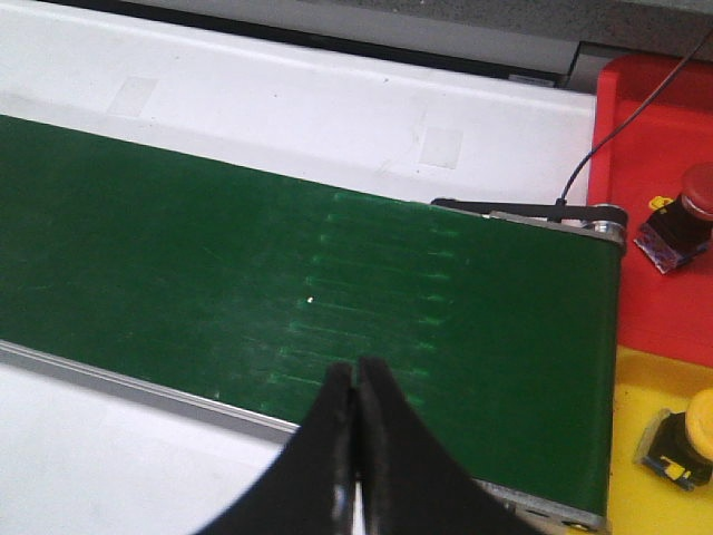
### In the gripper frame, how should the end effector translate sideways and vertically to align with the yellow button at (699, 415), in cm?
Right by 16.2 cm / down by 9.4 cm

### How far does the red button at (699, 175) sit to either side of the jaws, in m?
Right by 0.204 m

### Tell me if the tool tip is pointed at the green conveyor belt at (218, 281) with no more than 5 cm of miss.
No

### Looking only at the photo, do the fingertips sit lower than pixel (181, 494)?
No

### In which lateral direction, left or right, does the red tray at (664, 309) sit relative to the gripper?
Right

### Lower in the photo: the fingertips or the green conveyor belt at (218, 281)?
The fingertips

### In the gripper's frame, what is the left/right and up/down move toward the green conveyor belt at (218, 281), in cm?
Left by 8.2 cm / down by 5.5 cm

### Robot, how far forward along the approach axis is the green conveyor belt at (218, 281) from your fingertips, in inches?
Roughly 7.6 in

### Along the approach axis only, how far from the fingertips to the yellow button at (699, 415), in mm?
Roughly 125 mm

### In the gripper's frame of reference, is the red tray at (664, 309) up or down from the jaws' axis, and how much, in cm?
Down by 9.4 cm

